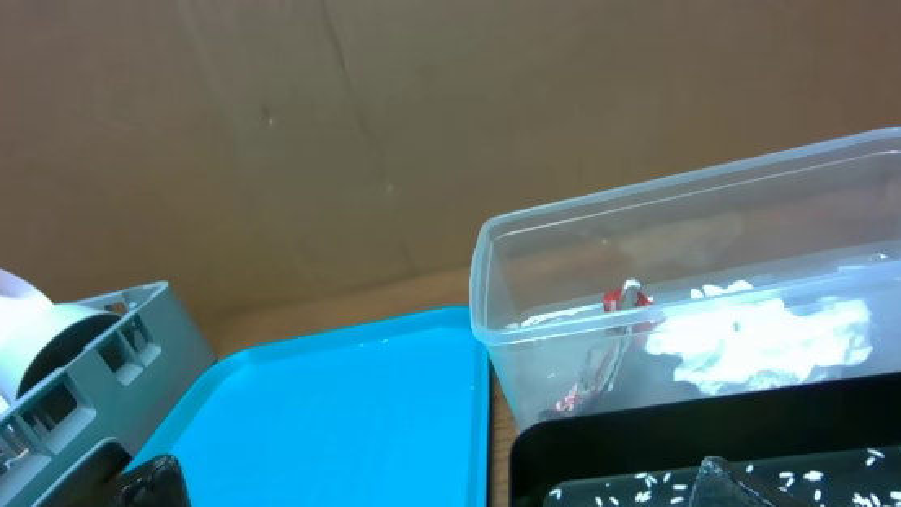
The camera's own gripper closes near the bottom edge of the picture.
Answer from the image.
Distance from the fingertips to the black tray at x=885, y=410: 28.3 centimetres.
